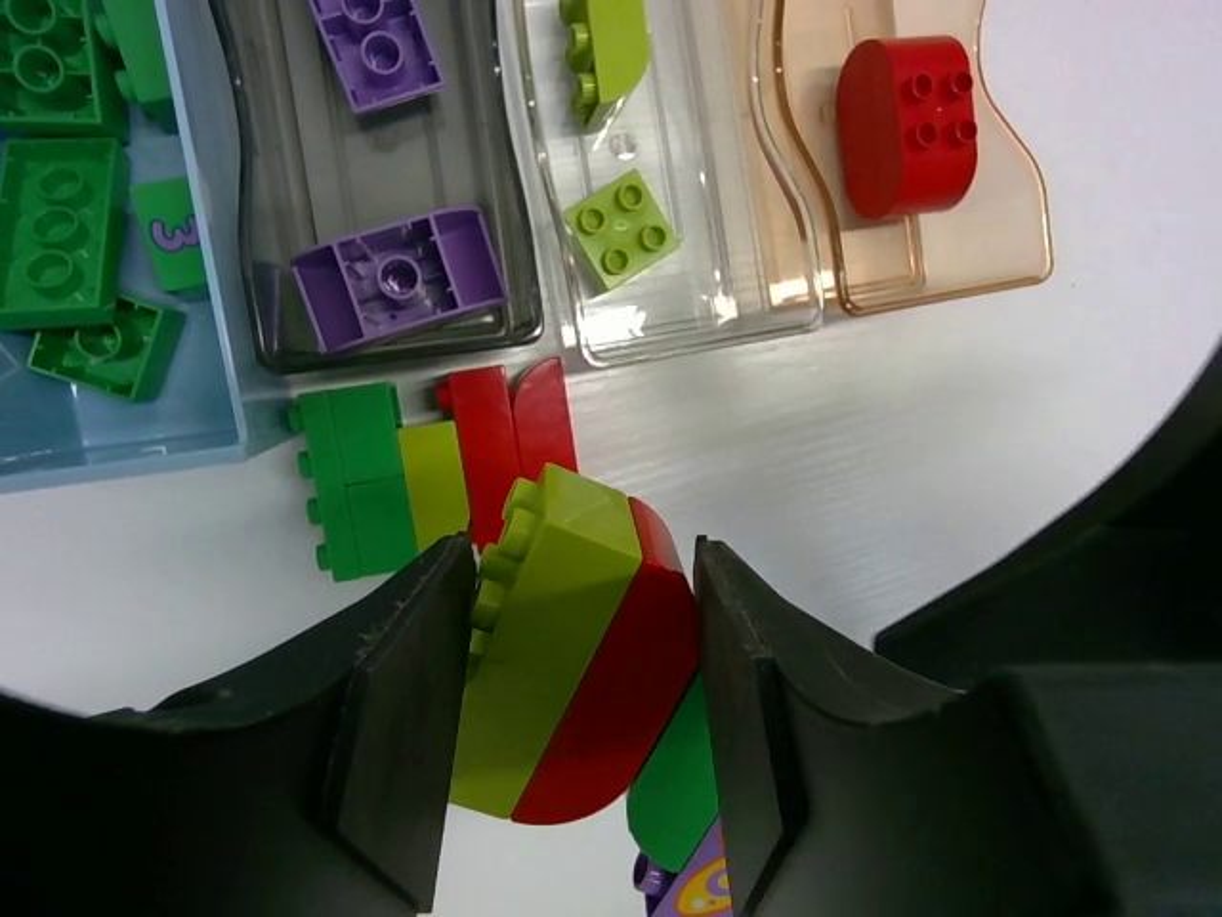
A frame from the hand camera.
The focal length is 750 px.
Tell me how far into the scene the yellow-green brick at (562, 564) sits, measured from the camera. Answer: Approx. 5.2 inches
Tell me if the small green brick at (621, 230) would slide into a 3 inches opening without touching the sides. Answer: Yes
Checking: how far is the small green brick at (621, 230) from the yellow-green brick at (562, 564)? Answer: Approx. 6.5 inches
